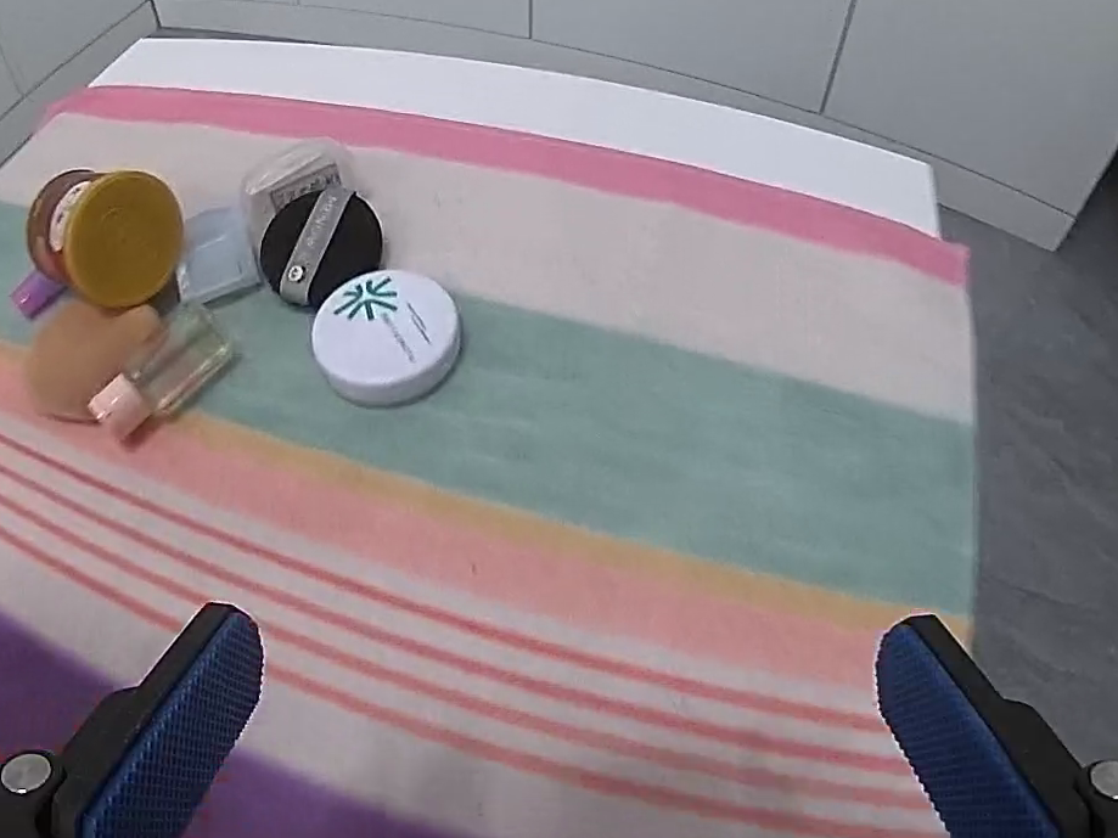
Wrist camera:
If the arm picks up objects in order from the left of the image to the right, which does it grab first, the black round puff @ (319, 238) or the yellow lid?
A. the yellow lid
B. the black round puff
A

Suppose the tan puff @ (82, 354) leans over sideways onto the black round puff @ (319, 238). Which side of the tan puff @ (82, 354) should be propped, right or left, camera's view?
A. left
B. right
B

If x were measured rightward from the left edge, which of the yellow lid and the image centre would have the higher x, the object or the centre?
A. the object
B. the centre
B

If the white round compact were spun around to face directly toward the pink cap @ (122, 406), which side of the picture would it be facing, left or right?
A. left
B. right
A

